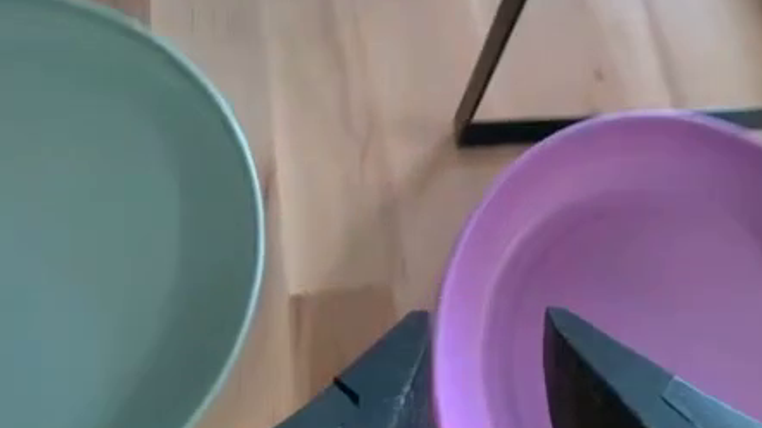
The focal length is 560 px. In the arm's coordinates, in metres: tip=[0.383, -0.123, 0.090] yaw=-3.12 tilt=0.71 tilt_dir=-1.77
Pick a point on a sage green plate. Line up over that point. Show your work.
Sage green plate: at (33, 220)
Going straight down, the gripper lands at: (416, 377)
Offset right in the image ≈ -0.134 m
Offset up in the image ≈ 0.049 m
Image right, in the arm's axes = (cos(yaw), sin(yaw)) = (cos(-3.12), sin(-3.12)) = (-1.000, -0.022)
Image up, in the arm's axes = (-sin(yaw), cos(yaw)) = (0.022, -1.000)
Move = offset right · image right + offset up · image up = -0.134 · (-1.000, -0.022) + 0.049 · (0.022, -1.000) = (0.135, -0.046) m
Goal = tip + move = (0.383, -0.123) + (0.135, -0.046) = (0.518, -0.169) m
Distance to move = √(0.135² + (-0.046)²) = 0.143 m
Lined up to begin with (within 0.02 m)? 0.143 ≥ 0.02, so no
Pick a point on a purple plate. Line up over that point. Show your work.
Purple plate: at (687, 306)
Going straight down, the gripper lands at: (416, 377)
Offset right in the image ≈ 0.112 m
Offset up in the image ≈ 0.030 m
Image right, in the arm's axes = (cos(yaw), sin(yaw)) = (cos(-3.12), sin(-3.12)) = (-1.000, -0.022)
Image up, in the arm's axes = (-sin(yaw), cos(yaw)) = (0.022, -1.000)
Move = offset right · image right + offset up · image up = 0.112 · (-1.000, -0.022) + 0.030 · (0.022, -1.000) = (-0.111, -0.032) m
Goal = tip + move = (0.383, -0.123) + (-0.111, -0.032) = (0.272, -0.155) m
Distance to move = √((-0.111)² + (-0.032)²) = 0.116 m
Lined up to begin with (within 0.02 m)? 0.116 ≥ 0.02, so no
